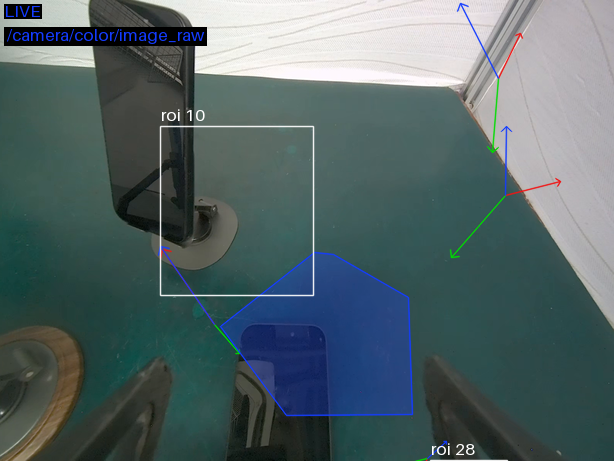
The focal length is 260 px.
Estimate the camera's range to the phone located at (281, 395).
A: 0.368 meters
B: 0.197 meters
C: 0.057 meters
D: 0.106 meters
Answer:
B: 0.197 meters
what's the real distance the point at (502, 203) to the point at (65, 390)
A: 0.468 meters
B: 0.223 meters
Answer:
A: 0.468 meters
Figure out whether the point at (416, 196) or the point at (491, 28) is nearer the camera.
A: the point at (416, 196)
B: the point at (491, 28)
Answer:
A: the point at (416, 196)
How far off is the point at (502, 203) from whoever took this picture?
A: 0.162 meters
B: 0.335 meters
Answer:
B: 0.335 meters
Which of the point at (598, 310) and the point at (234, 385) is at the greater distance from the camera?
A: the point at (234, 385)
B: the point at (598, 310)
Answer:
B: the point at (598, 310)
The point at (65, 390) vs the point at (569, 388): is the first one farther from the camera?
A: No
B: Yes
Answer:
A: No
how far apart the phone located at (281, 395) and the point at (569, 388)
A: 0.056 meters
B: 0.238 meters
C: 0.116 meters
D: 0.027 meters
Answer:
B: 0.238 meters
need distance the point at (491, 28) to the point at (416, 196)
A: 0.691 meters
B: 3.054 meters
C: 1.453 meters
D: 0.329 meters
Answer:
D: 0.329 meters
